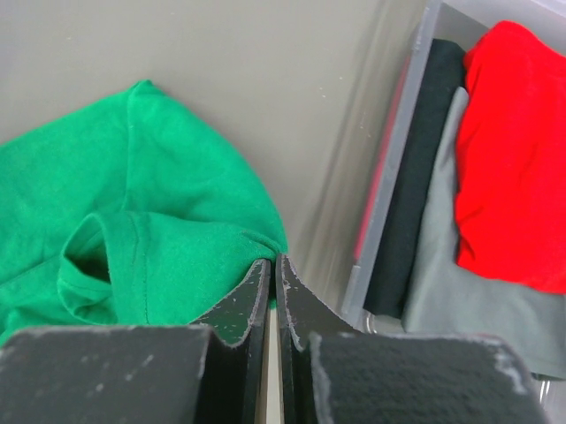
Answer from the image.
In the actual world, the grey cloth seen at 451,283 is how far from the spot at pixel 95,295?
290 mm.
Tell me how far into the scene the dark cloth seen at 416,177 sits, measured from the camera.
306 mm.
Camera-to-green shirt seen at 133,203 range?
296 mm.
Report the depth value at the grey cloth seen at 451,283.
300 mm.
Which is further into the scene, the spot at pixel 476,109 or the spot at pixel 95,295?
The spot at pixel 476,109.
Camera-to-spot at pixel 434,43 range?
321 mm.
